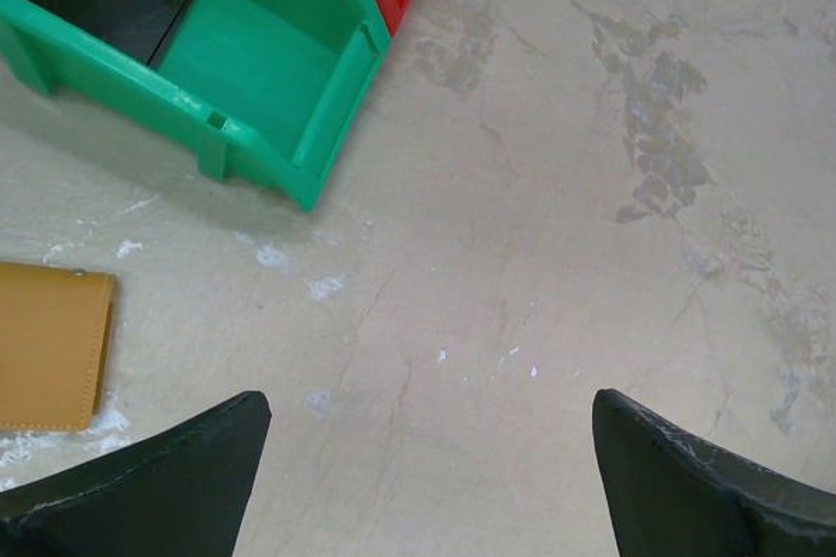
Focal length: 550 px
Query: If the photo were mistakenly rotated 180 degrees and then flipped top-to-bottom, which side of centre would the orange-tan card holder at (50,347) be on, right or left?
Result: right
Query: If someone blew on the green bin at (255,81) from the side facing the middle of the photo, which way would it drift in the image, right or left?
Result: left
